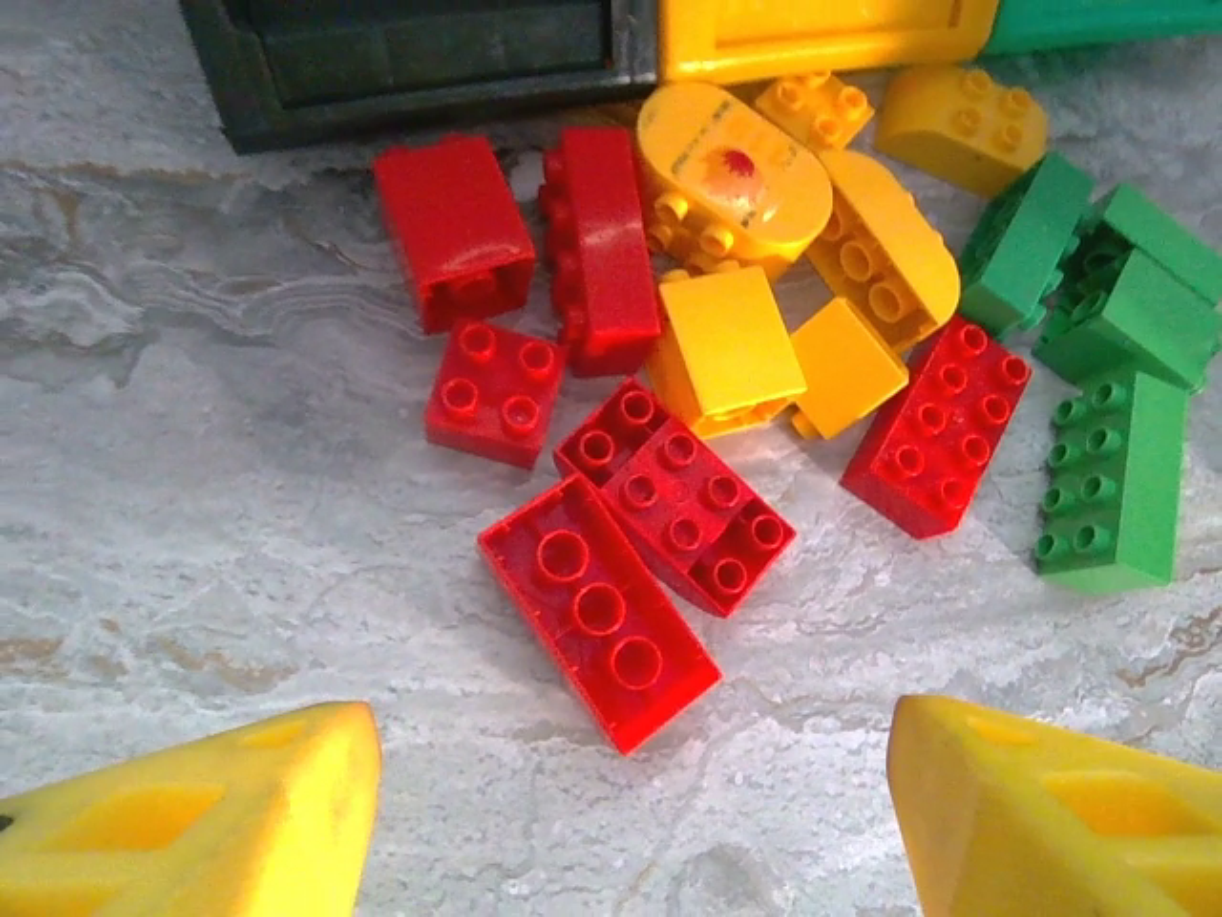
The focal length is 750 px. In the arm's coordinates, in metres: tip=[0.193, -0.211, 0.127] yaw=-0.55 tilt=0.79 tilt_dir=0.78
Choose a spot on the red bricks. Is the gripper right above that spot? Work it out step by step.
Red bricks: pixel (598, 608)
Where the gripper would land: (532, 721)
Offset right in the picture ~ 0.014 m
Offset up in the picture ~ 0.027 m
Picture right, in the arm's axes = (cos(yaw), sin(yaw)) = (cos(-0.55), sin(-0.55)) = (0.853, -0.523)
Picture up, in the arm's axes = (-sin(yaw), cos(yaw)) = (0.523, 0.853)
Move = offset right * picture right + offset up * picture up = 0.014 * (0.853, -0.523) + 0.027 * (0.523, 0.853) = (0.026, 0.016) m
Target = tip + move = (0.193, -0.211) + (0.026, 0.016) = (0.219, -0.195) m
Length of the move = sqrt(0.026**2 + 0.016**2) = 0.031 m
Lined up (within 0.02 m)? 0.031 >= 0.02, so no
